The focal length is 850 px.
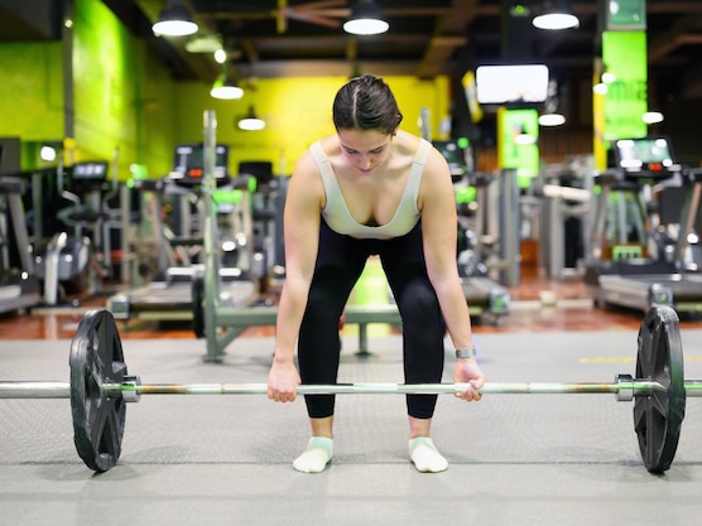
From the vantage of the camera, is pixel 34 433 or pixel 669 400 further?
pixel 34 433

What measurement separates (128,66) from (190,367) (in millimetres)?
10389

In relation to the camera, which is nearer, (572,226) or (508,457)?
(508,457)

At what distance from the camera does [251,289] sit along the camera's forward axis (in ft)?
21.3

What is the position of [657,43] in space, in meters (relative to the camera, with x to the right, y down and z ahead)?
(5.38, -3.86, 14.77)

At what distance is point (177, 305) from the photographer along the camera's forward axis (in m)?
5.37

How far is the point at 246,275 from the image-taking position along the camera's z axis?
7.03m

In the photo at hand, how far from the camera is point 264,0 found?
1250 cm

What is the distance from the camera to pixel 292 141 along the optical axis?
16.6m

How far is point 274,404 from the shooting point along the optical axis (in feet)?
9.99

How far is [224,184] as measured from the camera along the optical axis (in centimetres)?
668

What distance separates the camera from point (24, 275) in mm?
6735

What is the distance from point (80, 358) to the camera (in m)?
2.04

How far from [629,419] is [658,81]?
55.1 feet

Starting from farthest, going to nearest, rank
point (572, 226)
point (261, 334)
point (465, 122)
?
point (465, 122) > point (572, 226) > point (261, 334)

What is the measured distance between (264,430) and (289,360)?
75 centimetres

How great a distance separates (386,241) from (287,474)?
0.64 meters

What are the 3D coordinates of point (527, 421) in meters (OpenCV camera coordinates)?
(0.57, 0.51, 2.72)

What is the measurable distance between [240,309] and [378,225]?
2.04 meters

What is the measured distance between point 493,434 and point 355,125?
119cm

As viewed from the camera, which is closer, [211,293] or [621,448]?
[621,448]

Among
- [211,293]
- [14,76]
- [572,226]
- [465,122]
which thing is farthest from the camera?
[465,122]

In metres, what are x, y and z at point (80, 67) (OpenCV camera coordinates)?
(-3.30, -2.39, 10.36)
